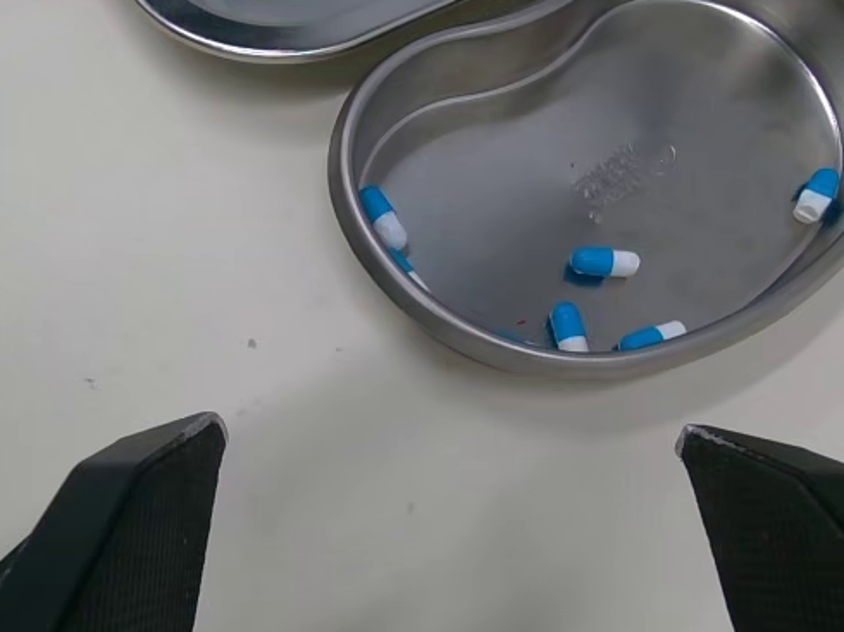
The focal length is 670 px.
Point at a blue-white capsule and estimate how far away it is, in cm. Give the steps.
Location: (383, 219)
Opposite edges: (367, 188), (400, 250)
Apparent size = sqrt((400 - 367)^2 + (250 - 188)^2) = 70 px
True size ≈ 2.0 cm
Distance from the camera = focal length * true size / apparent size = 670 * 2.0 / 70 = 19.1 cm
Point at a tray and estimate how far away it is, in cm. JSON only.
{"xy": [651, 116], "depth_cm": 21.1}
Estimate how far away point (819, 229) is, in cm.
19.7
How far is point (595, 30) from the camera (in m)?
0.211
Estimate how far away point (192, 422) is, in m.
0.093
